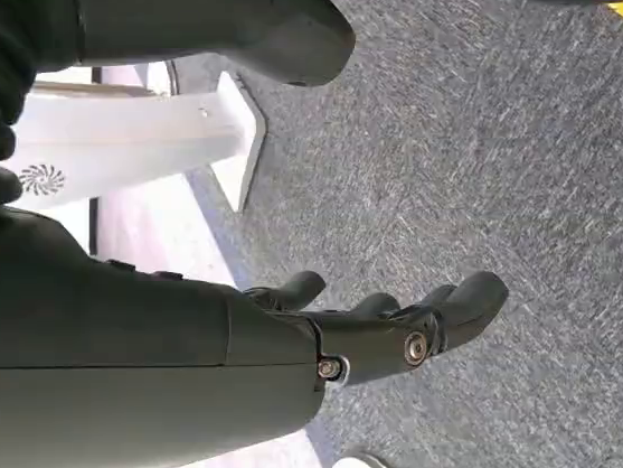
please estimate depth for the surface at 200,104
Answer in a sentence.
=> The depth of the surface at 200,104 is 1.437 metres.
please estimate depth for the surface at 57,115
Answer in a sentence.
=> The depth of the surface at 57,115 is 1.243 metres.
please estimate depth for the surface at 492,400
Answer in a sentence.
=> The depth of the surface at 492,400 is 0.751 metres.
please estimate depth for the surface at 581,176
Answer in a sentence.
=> The depth of the surface at 581,176 is 0.593 metres.
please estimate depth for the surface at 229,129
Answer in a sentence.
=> The depth of the surface at 229,129 is 1.406 metres.
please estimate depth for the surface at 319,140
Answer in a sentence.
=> The depth of the surface at 319,140 is 1.123 metres.
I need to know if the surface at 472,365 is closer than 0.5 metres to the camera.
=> No.
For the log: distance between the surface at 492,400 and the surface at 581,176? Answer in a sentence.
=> The distance from the surface at 492,400 to the surface at 581,176 is 0.385 metres.
